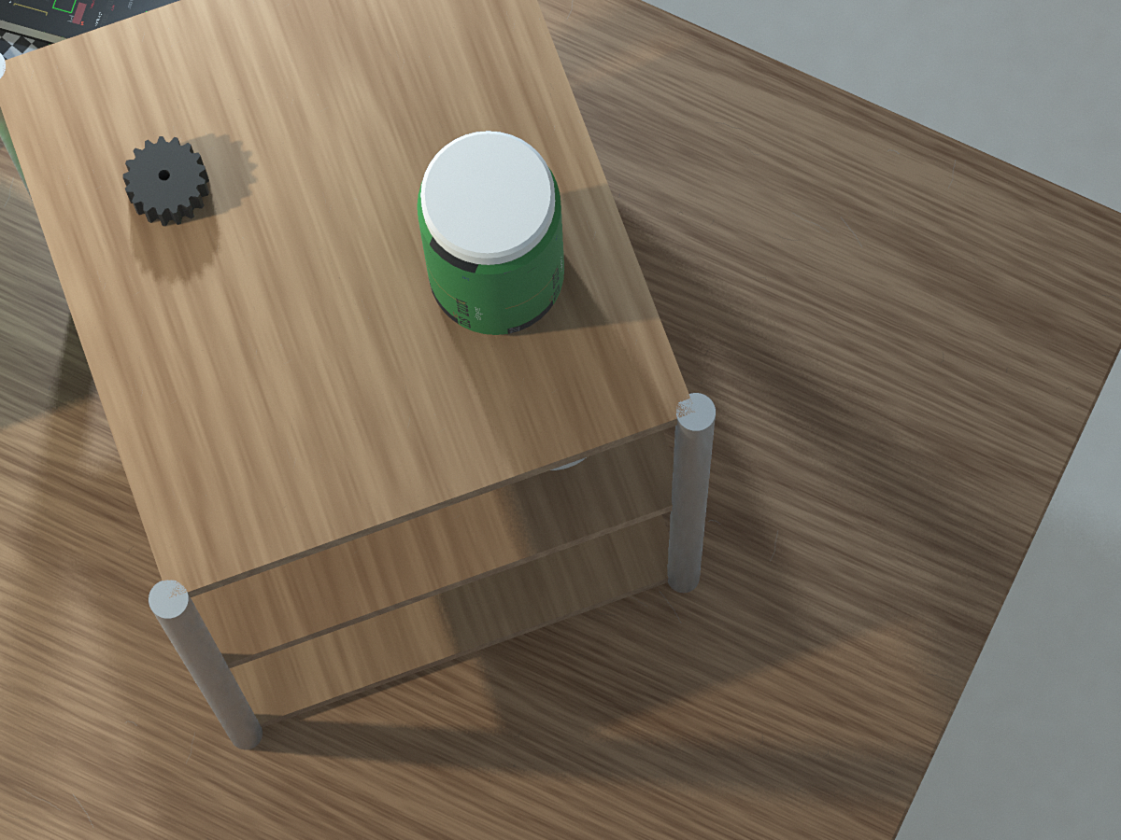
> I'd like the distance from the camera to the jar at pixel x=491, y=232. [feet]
5.9 feet.
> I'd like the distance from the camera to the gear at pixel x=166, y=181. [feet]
6.3 feet.
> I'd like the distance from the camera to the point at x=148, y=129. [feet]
6.4 feet.
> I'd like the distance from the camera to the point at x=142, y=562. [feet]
7.6 feet.
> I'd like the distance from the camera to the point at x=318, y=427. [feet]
6.3 feet.
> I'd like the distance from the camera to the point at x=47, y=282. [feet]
7.8 feet.
